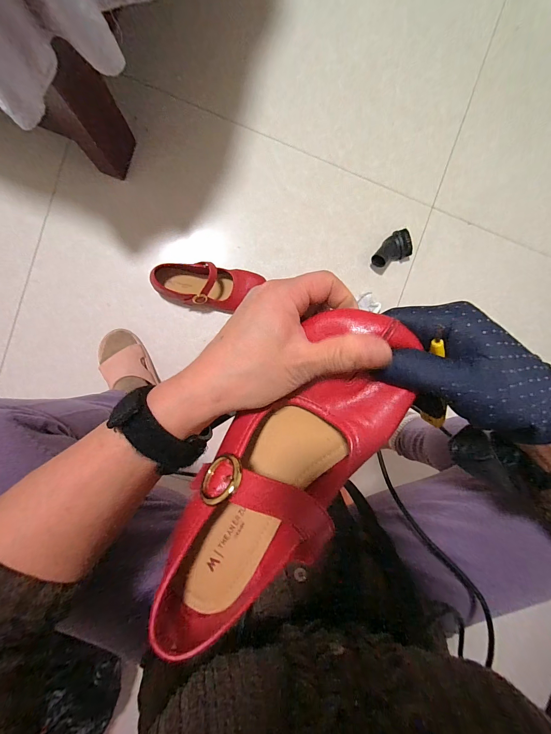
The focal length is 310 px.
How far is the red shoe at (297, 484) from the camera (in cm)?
20.5
